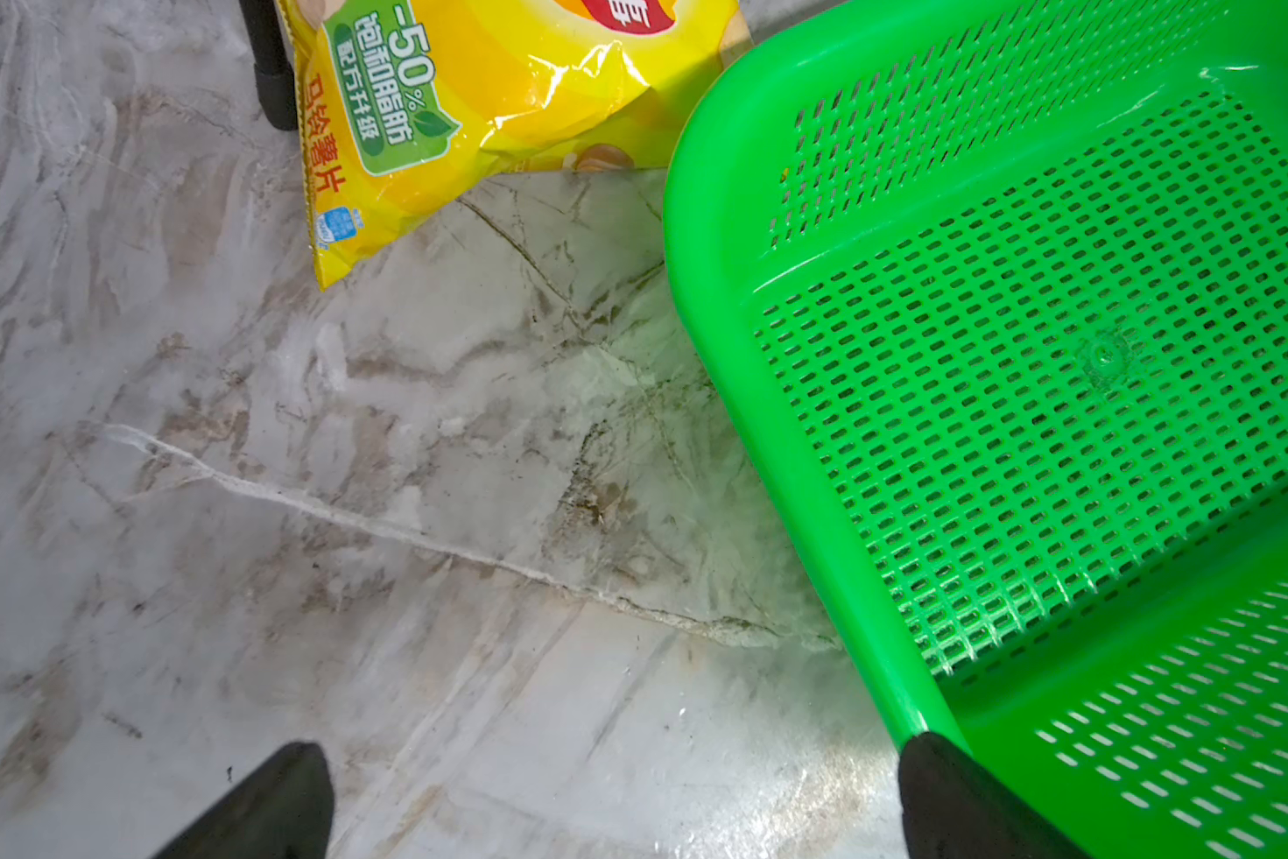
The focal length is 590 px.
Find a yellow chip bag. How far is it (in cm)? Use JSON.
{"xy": [520, 37], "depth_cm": 19.7}
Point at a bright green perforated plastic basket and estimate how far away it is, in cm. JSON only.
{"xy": [1063, 216], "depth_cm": 26.9}
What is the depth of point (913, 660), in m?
0.147
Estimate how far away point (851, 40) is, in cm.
18.1
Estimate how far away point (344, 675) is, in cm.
23.3
